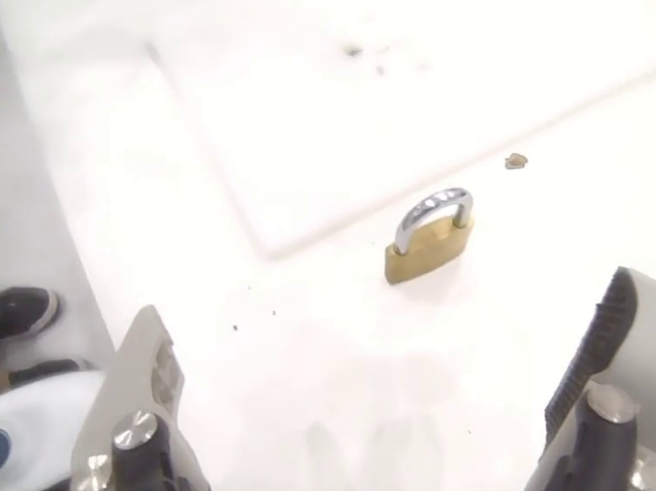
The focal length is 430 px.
With respect to the picture, does the small brass padlock head down or up to reach the brown crumb?
Options: up | down
up
Is the small brass padlock less than 80 millimeters in width?
Options: No | Yes
Yes
